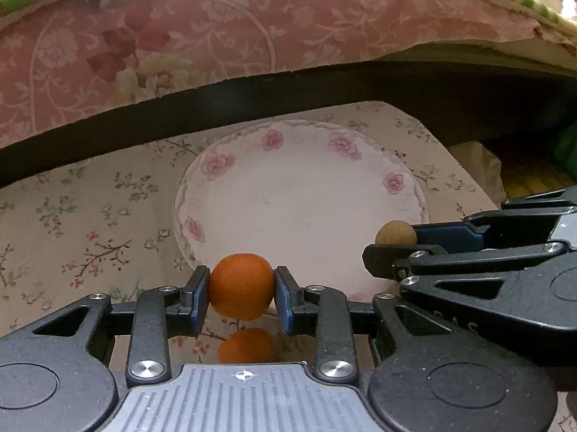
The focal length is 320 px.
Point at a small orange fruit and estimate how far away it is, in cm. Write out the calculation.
Position in the image: (241, 283)
Opposite edges: (241, 253), (241, 319)
Size in the image = 319 - 253 = 66 px
True size: about 3.0 cm
Depth = focal length * true size / size in the image = 320 * 3.0 / 66 = 14.5 cm
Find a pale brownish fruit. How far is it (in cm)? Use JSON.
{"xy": [398, 232], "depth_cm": 16.4}
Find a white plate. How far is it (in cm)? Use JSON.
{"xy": [300, 194], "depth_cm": 25.8}
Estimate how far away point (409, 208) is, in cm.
21.5
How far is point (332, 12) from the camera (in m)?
0.283
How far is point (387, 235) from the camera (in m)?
0.167
